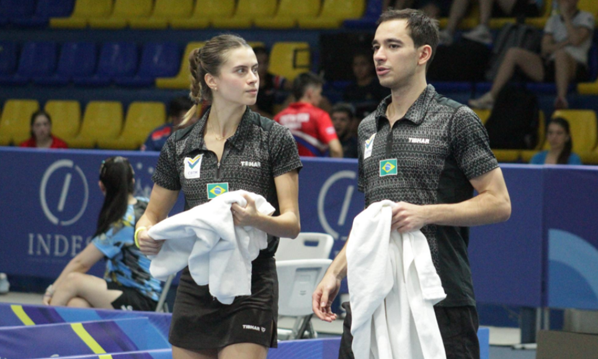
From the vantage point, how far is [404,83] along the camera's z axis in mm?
5398

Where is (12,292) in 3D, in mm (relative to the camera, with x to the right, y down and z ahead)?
(-2572, 1012, 15761)

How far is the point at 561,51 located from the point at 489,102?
0.88 m

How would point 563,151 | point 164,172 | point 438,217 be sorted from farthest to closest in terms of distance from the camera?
point 563,151 → point 164,172 → point 438,217

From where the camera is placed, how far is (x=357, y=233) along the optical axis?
514cm

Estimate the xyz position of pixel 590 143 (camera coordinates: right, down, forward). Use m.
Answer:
(2.64, -0.33, 15.89)

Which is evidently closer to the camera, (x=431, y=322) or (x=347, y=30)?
(x=431, y=322)

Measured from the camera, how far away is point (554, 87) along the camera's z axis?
1661 cm

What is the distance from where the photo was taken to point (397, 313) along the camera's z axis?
5.15m

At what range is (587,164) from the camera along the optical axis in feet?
51.3

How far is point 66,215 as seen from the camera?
1386 centimetres

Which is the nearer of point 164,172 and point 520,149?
point 164,172

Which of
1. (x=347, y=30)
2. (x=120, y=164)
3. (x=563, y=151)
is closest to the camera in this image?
(x=120, y=164)

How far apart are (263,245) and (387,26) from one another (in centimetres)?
86

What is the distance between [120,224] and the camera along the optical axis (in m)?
10.3

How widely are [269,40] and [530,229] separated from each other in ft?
32.2

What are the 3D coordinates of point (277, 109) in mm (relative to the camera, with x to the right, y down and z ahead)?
(-223, -728, 18297)

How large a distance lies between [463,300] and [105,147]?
1504 cm

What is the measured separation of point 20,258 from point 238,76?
28.1 feet

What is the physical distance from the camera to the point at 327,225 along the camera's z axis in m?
12.2

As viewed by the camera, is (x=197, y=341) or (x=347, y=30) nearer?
(x=197, y=341)

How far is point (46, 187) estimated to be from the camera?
46.0 ft

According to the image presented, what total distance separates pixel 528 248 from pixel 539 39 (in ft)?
19.5
